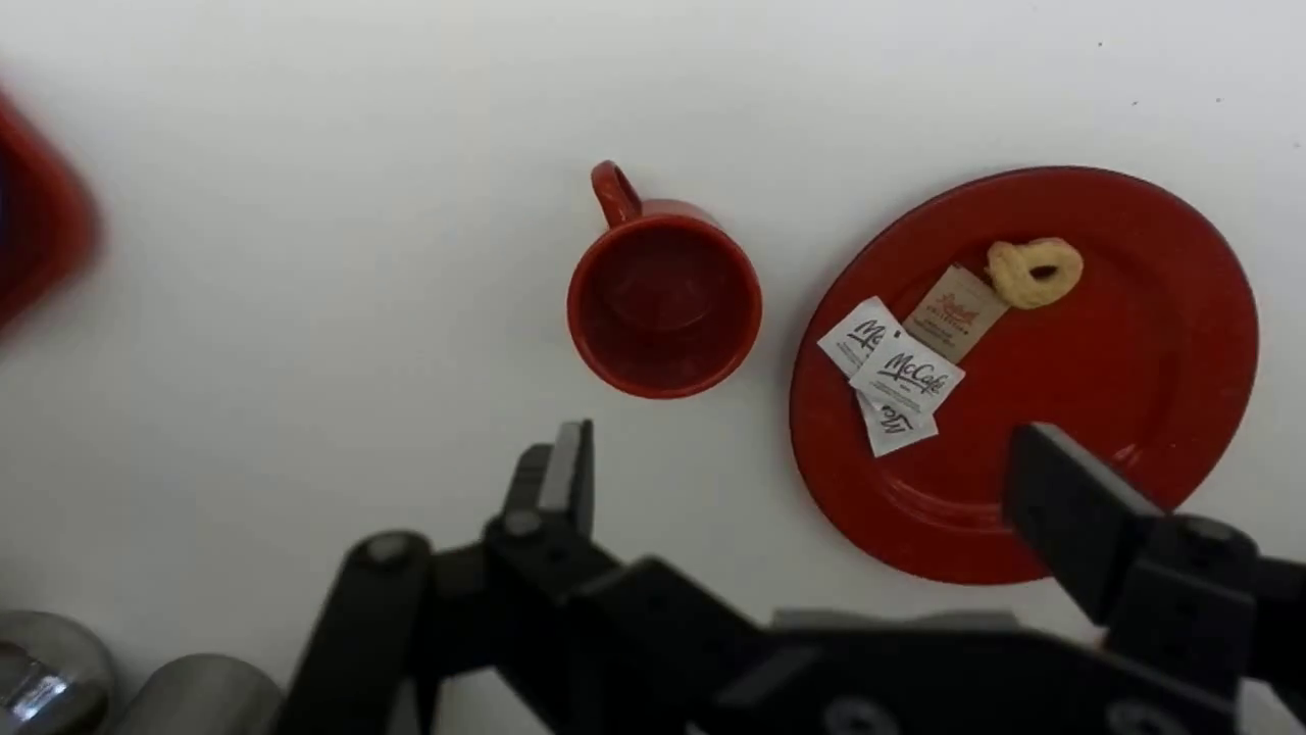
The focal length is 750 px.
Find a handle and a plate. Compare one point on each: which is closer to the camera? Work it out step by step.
Handle: pixel (618, 200), depth ≈ 35.4 cm
Plate: pixel (1122, 363), depth ≈ 44.3 cm
Depths: 35.4 < 44.3
Answer: handle
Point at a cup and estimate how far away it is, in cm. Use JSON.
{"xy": [664, 294], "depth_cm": 43.1}
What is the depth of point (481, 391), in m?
0.458
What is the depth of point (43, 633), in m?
0.514
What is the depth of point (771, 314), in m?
0.437
